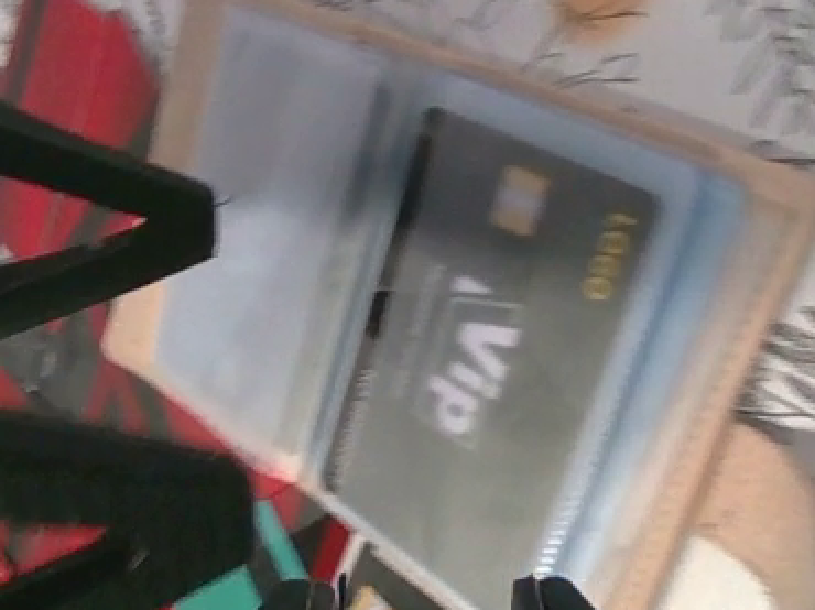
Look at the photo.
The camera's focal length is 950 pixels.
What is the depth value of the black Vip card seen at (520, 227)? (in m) Roughly 0.170 meters.
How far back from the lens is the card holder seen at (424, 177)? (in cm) Roughly 18.5 centimeters.
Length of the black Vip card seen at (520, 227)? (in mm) Roughly 84 millimeters.
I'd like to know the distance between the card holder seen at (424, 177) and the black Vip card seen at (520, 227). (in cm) Roughly 2.5 centimeters.
